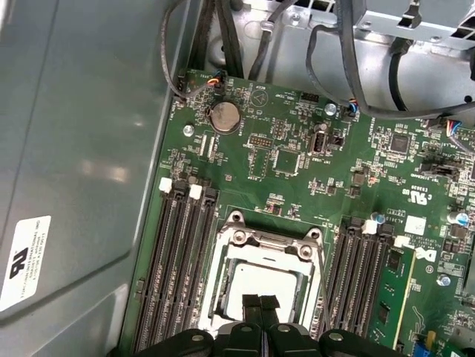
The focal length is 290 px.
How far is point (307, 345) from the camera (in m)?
0.093
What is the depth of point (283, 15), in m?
0.218
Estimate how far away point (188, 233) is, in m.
0.203
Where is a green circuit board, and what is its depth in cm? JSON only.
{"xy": [289, 189], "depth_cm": 20.5}
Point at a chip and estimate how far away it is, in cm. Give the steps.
Position in the image: (399, 141)
Edges: (391, 141), (408, 145)
Size in pixels = √((408 - 391)² + (145 - 141)²) = 17 px
Actual size ≈ 1.2 cm
Depth = focal length · actual size / size in pixels = 290 · 1.2 / 17 = 20.5 cm
